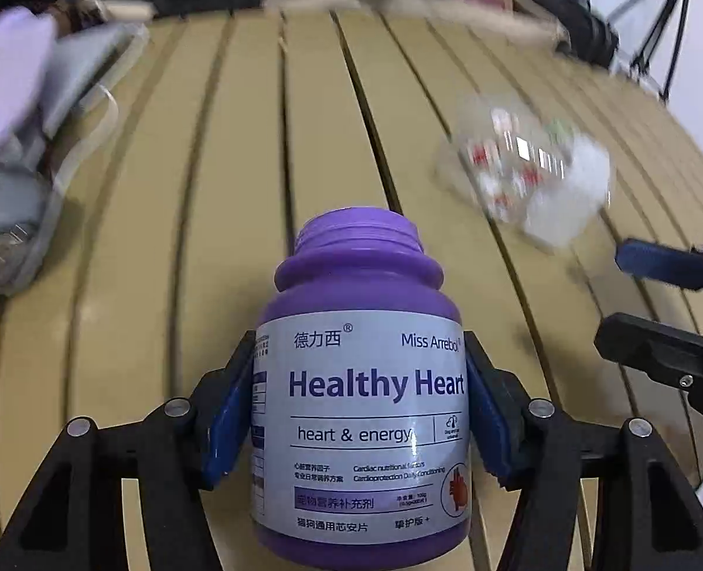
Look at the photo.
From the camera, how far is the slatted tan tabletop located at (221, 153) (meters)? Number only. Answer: 0.203
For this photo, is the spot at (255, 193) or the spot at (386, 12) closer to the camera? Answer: spot at (255, 193)
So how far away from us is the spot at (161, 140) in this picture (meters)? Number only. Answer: 0.203
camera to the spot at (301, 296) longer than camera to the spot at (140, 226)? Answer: nope
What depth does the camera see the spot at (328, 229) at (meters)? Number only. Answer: 0.106
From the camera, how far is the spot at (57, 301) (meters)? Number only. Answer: 0.143
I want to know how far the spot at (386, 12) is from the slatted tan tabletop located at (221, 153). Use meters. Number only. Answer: 0.322
